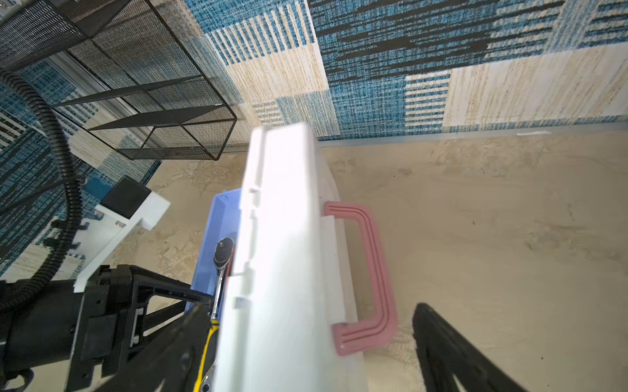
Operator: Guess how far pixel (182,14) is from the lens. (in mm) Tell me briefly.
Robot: Around 408 millimeters.
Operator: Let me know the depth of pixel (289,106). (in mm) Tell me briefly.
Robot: 506 millimeters.
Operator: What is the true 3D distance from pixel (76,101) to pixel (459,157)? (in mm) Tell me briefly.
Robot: 762 millimeters
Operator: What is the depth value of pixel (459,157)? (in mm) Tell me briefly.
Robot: About 391 millimeters.
